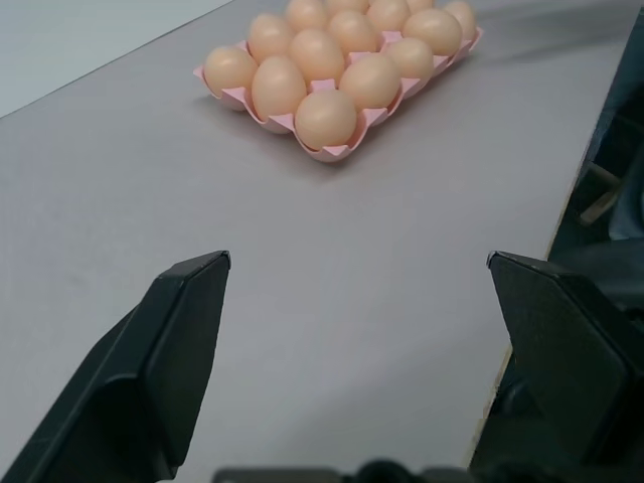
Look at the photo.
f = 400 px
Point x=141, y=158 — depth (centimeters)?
It's about 27.2 cm away.
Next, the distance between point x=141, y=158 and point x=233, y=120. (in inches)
Close to 2.9 in.
